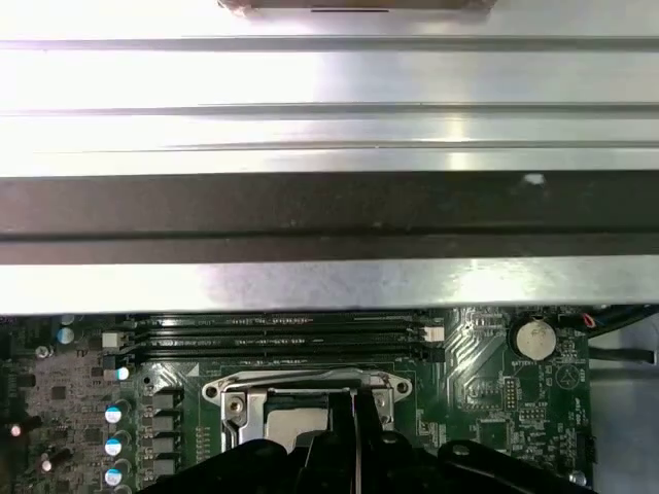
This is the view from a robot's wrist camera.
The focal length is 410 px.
- depth at the surface at (556, 48): 9.4 inches.
- the surface at (360, 136) / the surface at (647, 337) distance: 7.6 inches.
- the surface at (558, 55) distance from viewpoint: 9.4 inches.
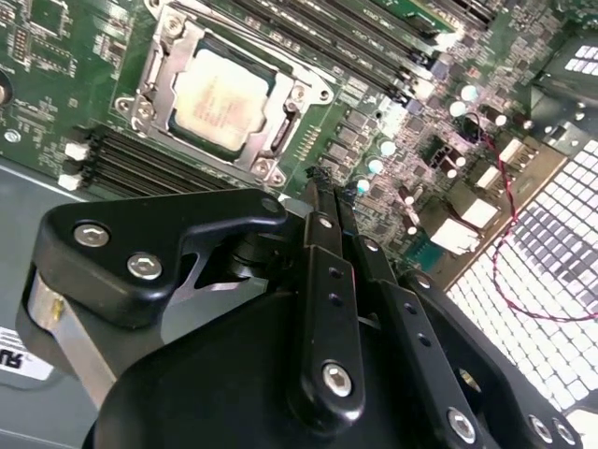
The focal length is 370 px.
- depth at the surface at (84, 64): 7.5 inches.
- the surface at (106, 112) / the surface at (304, 353) distance: 7.6 inches.
- the surface at (448, 295) distance from viewpoint: 8.6 inches.
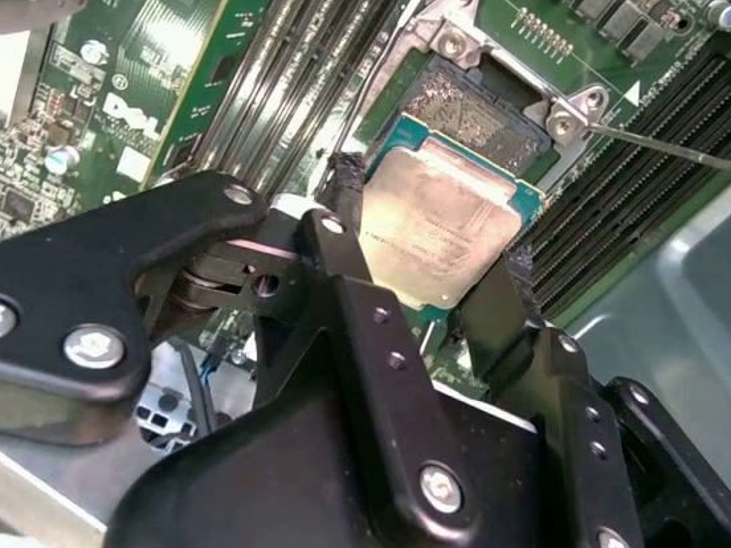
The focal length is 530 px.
- depth at the surface at (668, 511): 3.6 inches.
- the surface at (343, 68) / the surface at (203, 250) distance: 4.1 inches.
- the surface at (203, 250) distance from viewpoint: 3.7 inches.
